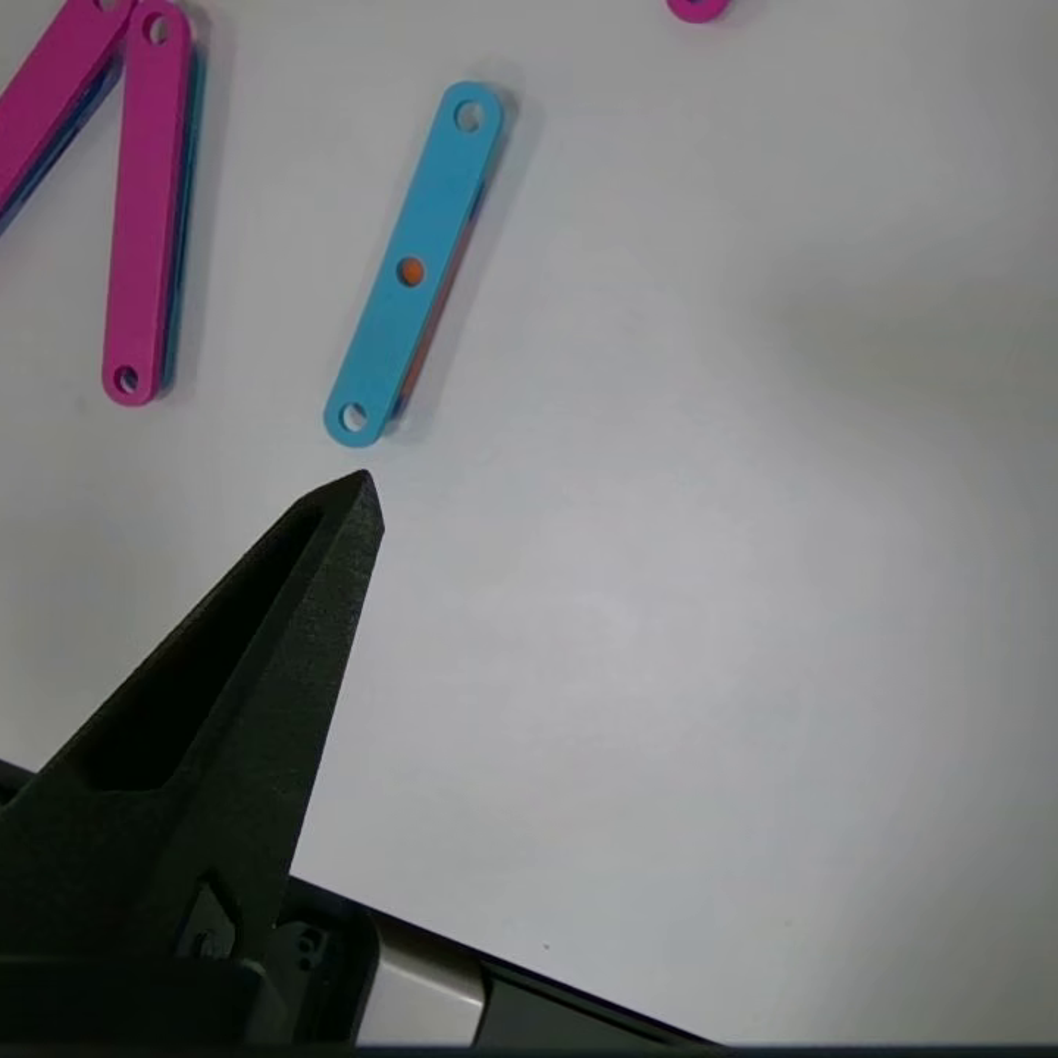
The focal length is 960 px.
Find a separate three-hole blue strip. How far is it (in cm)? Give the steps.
Pixel: (468, 127)
Edge pixels: (349, 444), (485, 86)
Apparent size = √((485 − 349)² + (444 − 86)²) = 383 px
Real size ≈ 11.8 cm
Distance = focal length × real size ÷ apparent size = 960 × 11.8 ÷ 383 = 29.6 cm
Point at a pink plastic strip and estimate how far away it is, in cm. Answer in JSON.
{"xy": [69, 56], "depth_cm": 30.8}
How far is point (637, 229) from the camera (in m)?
0.300
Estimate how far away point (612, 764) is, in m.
0.328
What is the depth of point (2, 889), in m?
0.072
